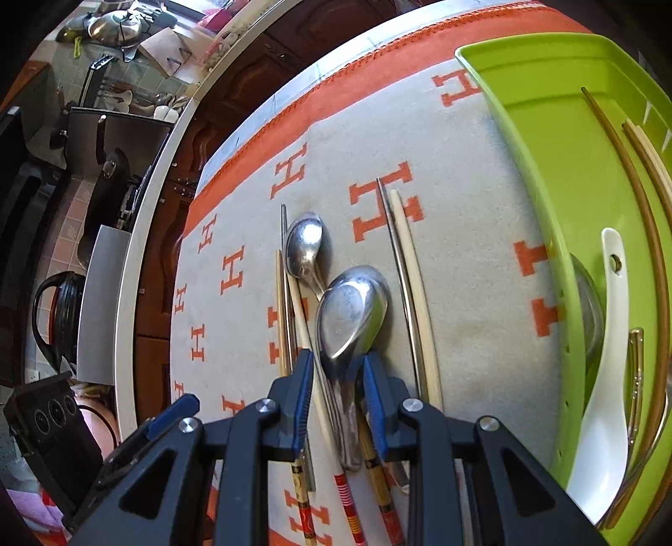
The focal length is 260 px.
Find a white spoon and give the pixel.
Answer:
(605, 378)

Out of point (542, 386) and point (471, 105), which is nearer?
point (542, 386)

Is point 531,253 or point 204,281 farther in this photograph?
point 204,281

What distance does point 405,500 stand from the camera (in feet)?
0.33

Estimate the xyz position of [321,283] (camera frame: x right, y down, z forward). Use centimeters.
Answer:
(-1.0, -0.4, 16.2)

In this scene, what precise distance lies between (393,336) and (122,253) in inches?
23.94

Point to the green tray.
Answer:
(542, 177)

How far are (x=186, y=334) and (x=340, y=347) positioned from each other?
0.928 ft

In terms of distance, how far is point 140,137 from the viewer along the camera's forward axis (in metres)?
0.61

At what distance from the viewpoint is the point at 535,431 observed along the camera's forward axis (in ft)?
0.24

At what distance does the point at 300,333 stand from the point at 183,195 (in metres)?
0.61

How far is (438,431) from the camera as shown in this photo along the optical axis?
2.59 inches

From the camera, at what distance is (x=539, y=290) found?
0.285ft

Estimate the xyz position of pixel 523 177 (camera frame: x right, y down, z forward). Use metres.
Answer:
(0.092, -0.055, 0.093)

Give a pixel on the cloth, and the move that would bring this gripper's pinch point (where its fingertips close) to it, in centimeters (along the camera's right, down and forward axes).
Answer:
(471, 261), offset (6.2, -5.0, -1.9)

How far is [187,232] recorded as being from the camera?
1.291 ft

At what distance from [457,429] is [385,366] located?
0.194 feet

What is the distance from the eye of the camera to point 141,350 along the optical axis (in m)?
0.39

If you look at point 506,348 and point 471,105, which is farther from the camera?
point 471,105

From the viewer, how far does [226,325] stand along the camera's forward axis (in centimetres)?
23.6
